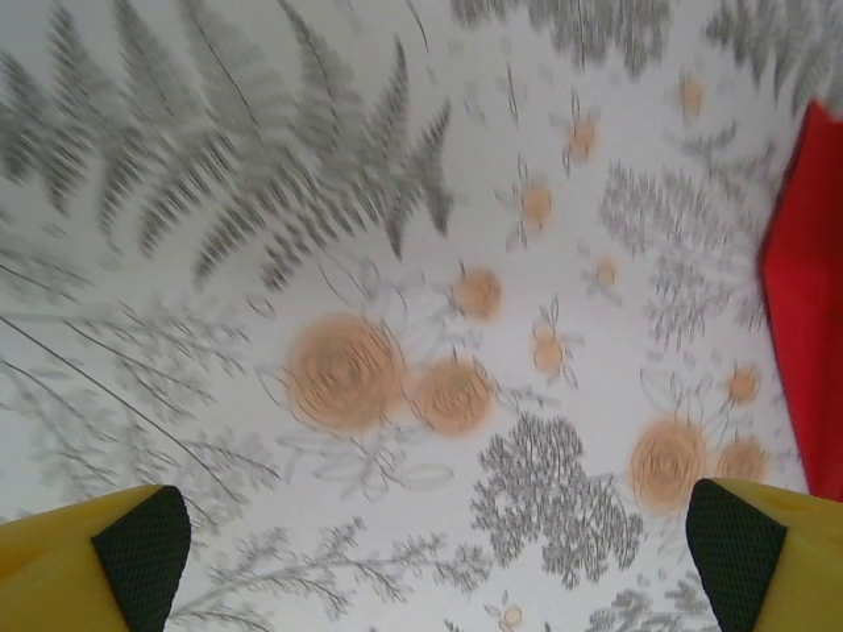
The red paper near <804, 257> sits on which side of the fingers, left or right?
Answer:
right
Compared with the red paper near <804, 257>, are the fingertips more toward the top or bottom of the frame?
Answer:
bottom
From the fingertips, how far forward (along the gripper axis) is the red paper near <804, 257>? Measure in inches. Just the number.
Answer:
6.3
